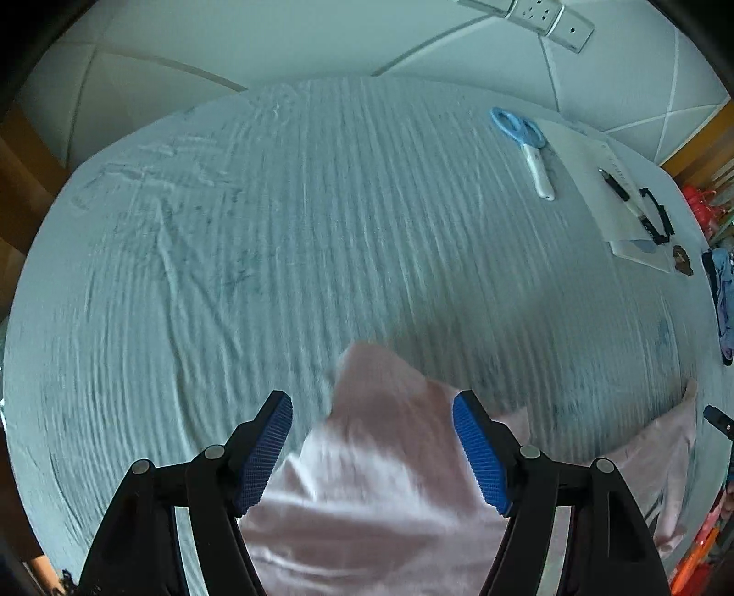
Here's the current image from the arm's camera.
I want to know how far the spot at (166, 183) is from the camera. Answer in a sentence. I'd estimate 15.7 cm.
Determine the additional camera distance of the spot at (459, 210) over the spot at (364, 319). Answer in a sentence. It's 2.3 cm deeper.
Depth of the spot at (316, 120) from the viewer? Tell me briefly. Estimated at 18.1 cm.
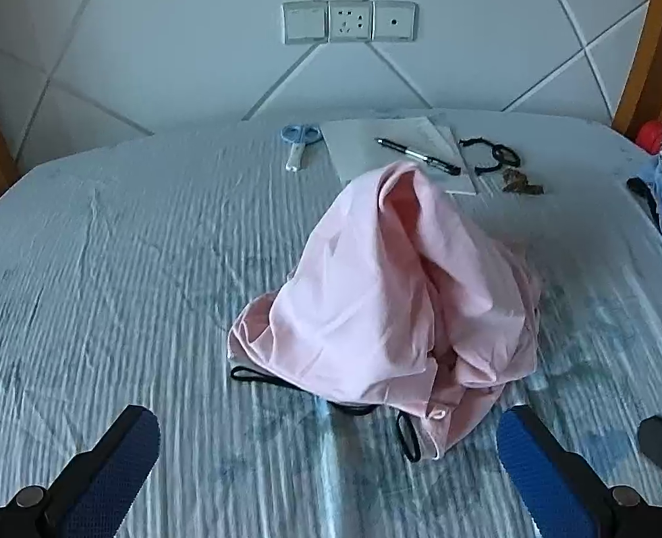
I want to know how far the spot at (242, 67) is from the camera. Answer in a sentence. I'd estimate 66.5 cm.
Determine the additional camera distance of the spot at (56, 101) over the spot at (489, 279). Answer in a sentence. It's 35.2 cm deeper.
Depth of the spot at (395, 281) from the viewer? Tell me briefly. Estimated at 24.5 cm.
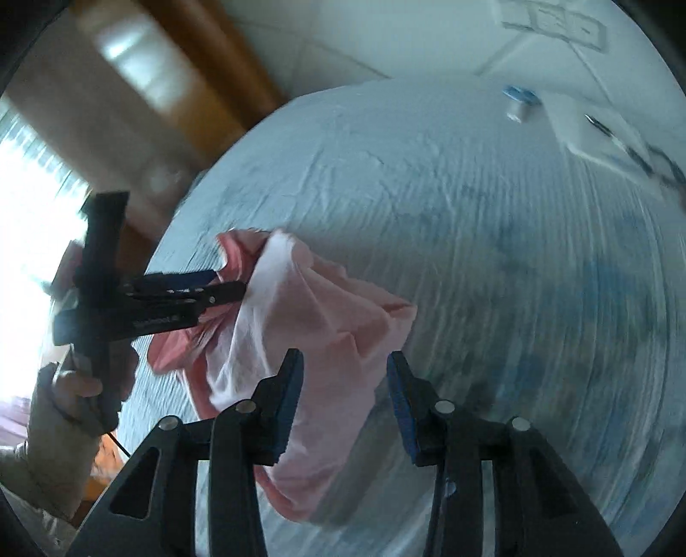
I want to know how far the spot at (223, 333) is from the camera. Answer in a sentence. I'd estimate 21.4 cm.
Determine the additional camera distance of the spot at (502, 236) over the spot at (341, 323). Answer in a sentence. It's 3.4 cm deeper.
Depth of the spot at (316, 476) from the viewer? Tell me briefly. Estimated at 12.9 cm.
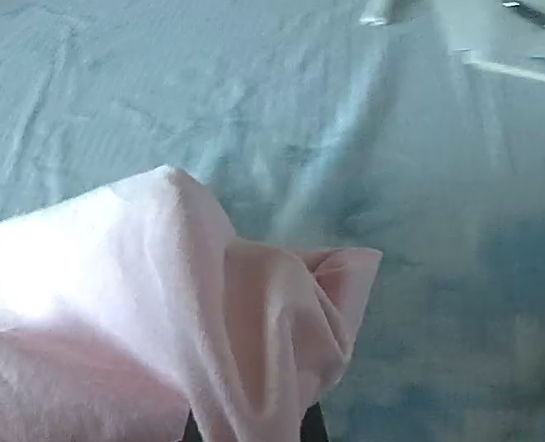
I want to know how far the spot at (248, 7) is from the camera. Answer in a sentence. I'd estimate 43.1 cm.
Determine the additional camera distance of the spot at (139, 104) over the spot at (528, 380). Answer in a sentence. It's 14.9 cm deeper.
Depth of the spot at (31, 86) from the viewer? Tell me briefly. Estimated at 40.1 cm.
